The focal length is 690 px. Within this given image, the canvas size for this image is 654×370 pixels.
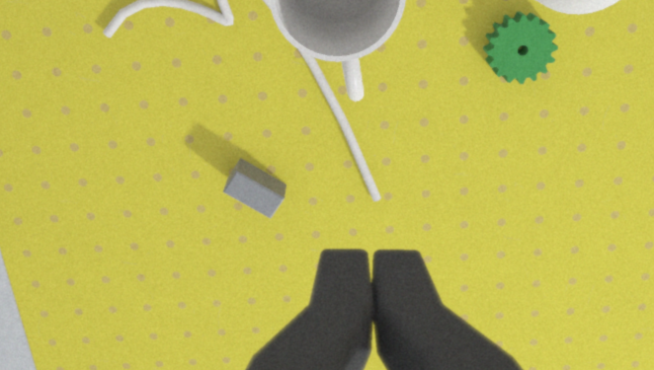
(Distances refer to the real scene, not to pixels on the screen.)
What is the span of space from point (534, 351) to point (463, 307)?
78mm

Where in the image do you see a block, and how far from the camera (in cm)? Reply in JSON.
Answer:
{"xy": [255, 188], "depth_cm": 50.4}

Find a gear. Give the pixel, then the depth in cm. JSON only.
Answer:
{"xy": [528, 55], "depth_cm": 47.3}

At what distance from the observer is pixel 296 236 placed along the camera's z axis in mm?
551

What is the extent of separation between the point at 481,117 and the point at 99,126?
28.5 centimetres

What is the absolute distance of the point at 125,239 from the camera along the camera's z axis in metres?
0.553

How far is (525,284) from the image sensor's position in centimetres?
56.8

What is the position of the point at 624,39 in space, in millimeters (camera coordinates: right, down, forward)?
(210, -102, 484)

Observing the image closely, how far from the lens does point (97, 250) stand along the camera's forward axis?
0.558m

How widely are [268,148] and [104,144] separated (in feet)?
0.406

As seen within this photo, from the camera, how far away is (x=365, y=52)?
1.269 ft

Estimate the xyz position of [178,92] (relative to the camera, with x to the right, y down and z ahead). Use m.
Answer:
(-0.109, -0.068, 0.502)

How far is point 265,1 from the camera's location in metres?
0.469

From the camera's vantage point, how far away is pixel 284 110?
507 mm

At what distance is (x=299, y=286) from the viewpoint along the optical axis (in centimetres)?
57.0

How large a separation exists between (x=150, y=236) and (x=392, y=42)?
0.244 m
